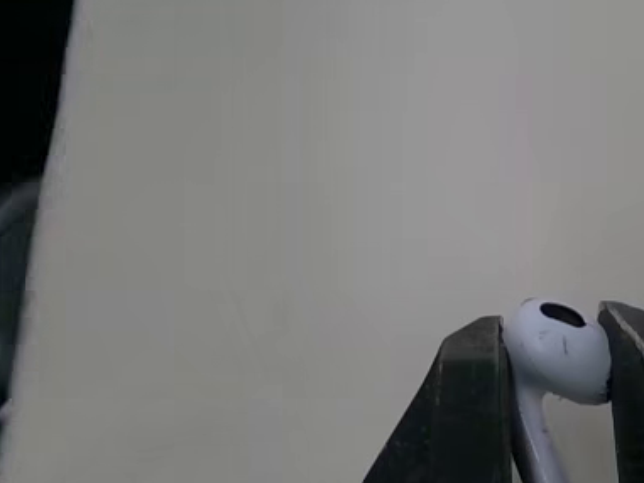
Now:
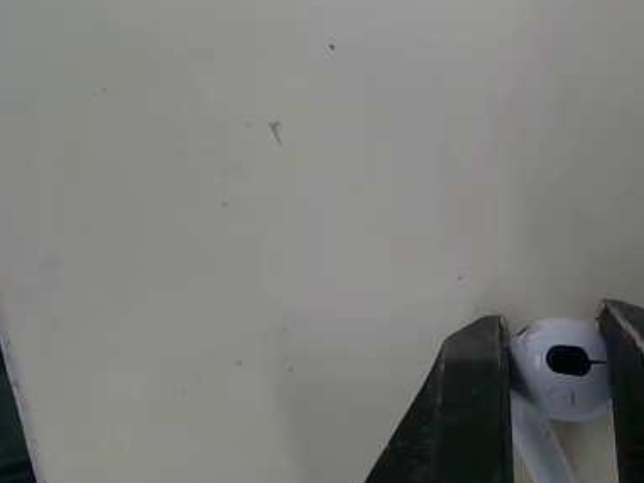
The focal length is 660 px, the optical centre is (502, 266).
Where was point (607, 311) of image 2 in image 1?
on the gripper
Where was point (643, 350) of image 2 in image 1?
on the gripper
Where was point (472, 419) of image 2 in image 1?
on the gripper
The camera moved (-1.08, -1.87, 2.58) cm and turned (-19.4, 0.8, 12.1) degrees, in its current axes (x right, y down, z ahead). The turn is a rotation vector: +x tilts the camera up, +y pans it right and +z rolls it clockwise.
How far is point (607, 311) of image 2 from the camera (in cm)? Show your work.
In image 1: it moves with the camera, so can't triangulate
Depth by eye ≈ 9.7 cm
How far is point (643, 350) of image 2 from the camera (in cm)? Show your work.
In image 1: it moves with the camera, so can't triangulate
Depth by eye ≈ 8.0 cm
